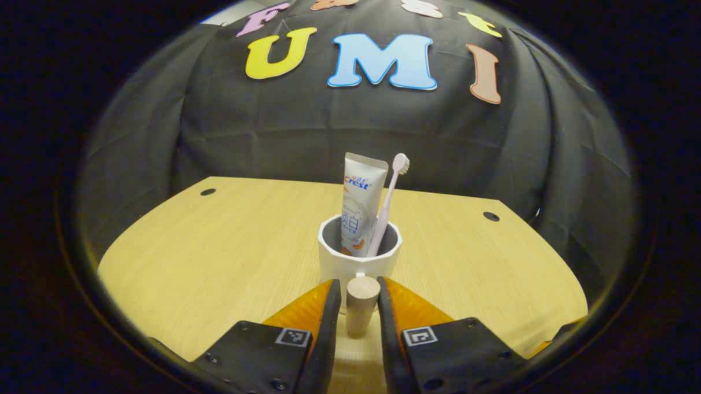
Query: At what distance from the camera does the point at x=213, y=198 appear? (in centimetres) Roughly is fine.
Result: 46 centimetres
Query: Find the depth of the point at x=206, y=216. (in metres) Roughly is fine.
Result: 0.37 metres
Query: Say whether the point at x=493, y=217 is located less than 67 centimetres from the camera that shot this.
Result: yes
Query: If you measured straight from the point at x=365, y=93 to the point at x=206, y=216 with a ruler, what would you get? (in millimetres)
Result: 696 millimetres
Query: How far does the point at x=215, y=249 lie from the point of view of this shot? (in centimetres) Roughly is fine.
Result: 28 centimetres
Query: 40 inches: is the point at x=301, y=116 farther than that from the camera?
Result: no
